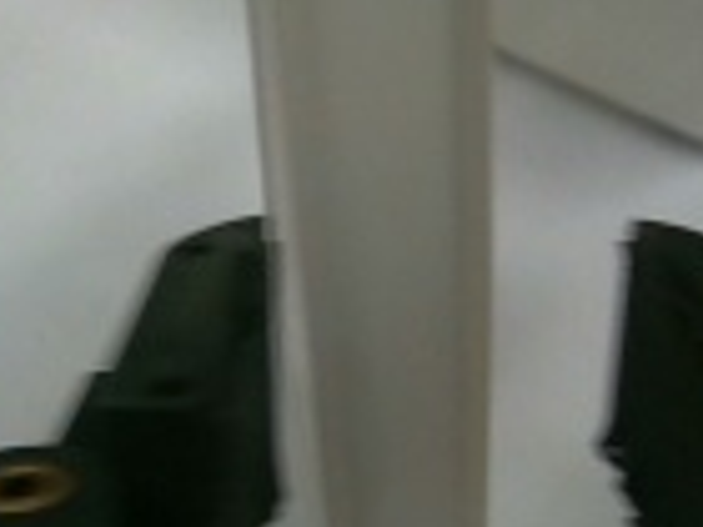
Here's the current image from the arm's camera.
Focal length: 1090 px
What's the distance to the spot at pixel x=118, y=22 from the camera position, in centimetres? Leave out the unit. 32.9
How far is the spot at pixel x=564, y=102 from where the picture was taken, in centimetres? Leave out the unit. 31.9
What's the distance to the spot at pixel x=57, y=303 from the camera position, in centimetres? Leave out the unit. 25.4
